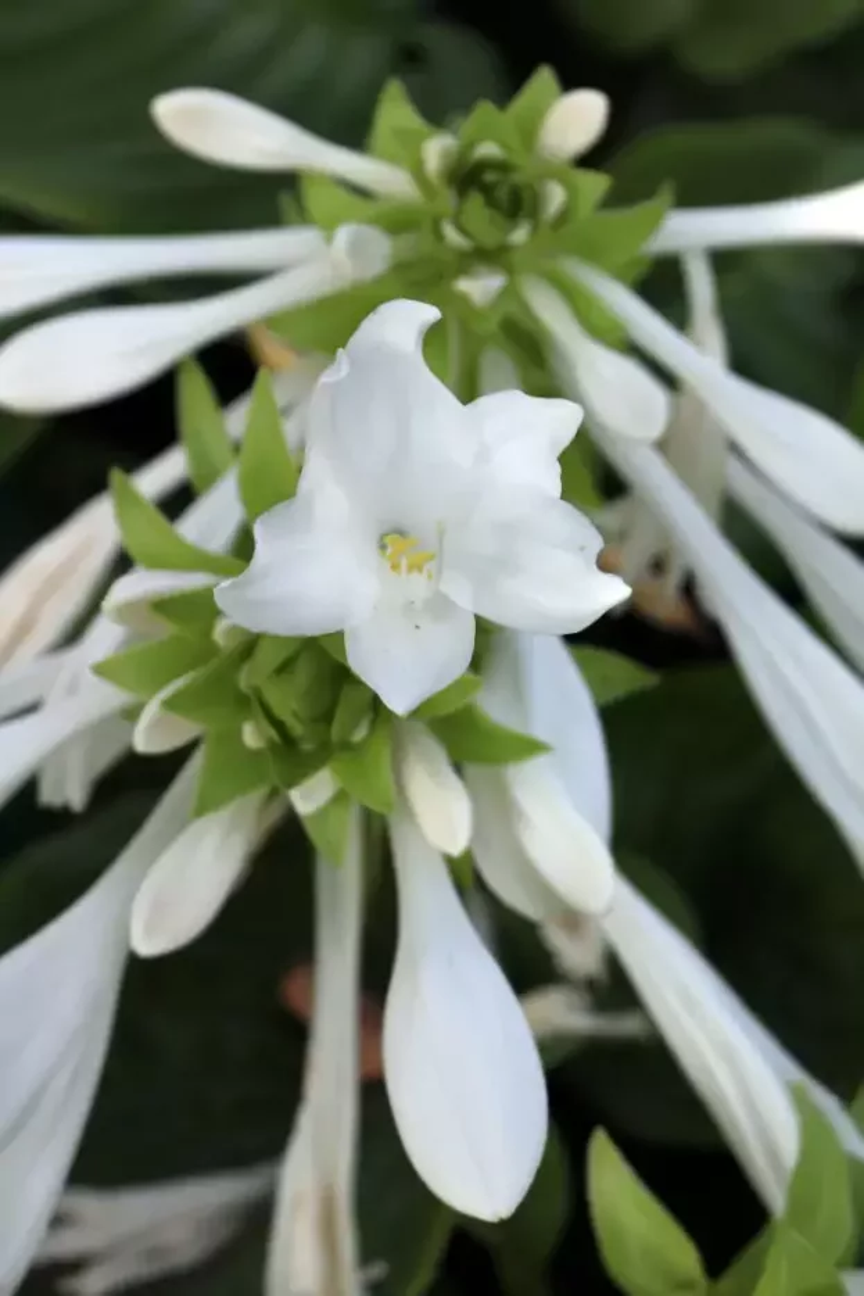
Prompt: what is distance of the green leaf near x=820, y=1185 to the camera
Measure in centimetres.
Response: 37.2

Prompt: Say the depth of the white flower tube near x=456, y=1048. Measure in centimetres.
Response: 35.5

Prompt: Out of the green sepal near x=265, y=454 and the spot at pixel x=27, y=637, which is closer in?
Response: green sepal near x=265, y=454

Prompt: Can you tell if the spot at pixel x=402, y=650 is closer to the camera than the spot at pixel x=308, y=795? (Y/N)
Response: Y.

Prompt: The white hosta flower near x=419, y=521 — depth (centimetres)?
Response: 32.8

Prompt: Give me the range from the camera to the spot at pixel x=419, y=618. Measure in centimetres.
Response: 33.0

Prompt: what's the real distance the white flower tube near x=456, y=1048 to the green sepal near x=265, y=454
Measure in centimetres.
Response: 10.7

